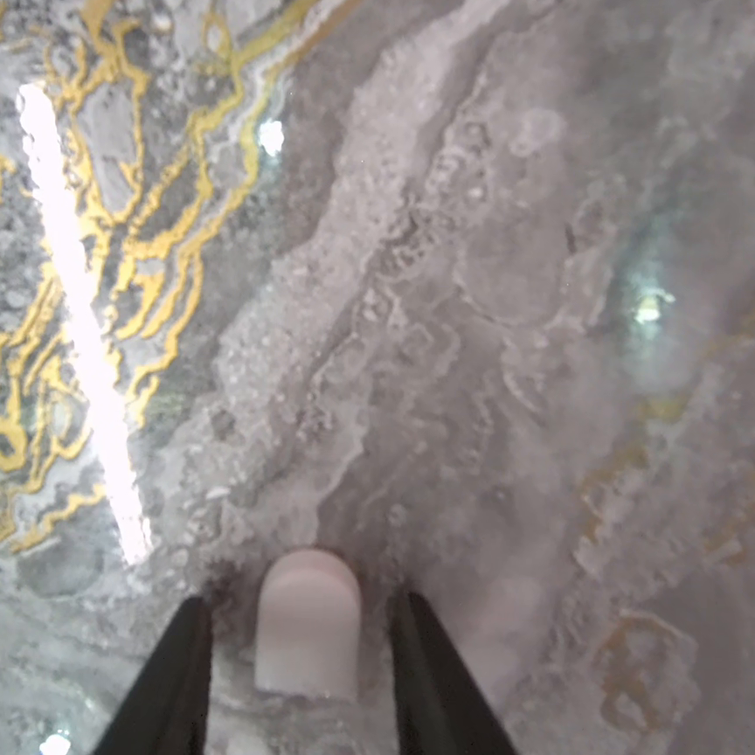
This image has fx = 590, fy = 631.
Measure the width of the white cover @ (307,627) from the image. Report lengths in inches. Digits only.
0.6
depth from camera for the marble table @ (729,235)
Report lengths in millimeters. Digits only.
79
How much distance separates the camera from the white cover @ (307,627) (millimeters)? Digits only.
91
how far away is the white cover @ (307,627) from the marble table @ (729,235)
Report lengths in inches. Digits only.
3.1
